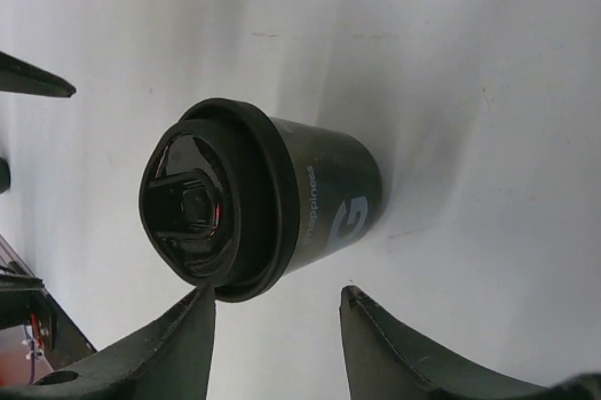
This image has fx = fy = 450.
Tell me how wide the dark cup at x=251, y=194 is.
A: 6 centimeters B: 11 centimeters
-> B
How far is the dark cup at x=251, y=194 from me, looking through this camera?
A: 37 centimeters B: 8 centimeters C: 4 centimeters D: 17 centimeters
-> D
